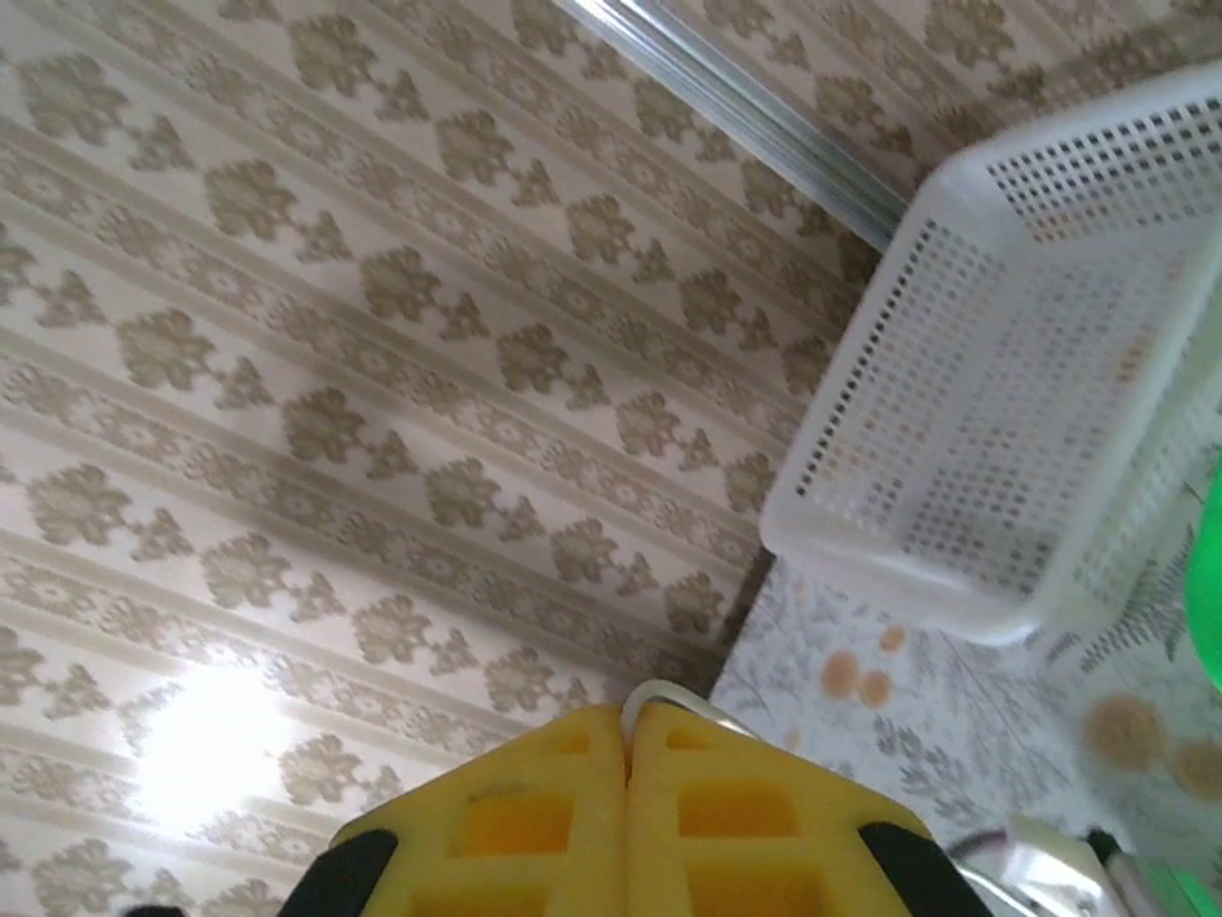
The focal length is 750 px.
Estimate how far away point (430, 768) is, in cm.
70.6
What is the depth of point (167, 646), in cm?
62.0
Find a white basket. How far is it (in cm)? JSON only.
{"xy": [978, 478], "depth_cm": 54.6}
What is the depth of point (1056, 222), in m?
0.56
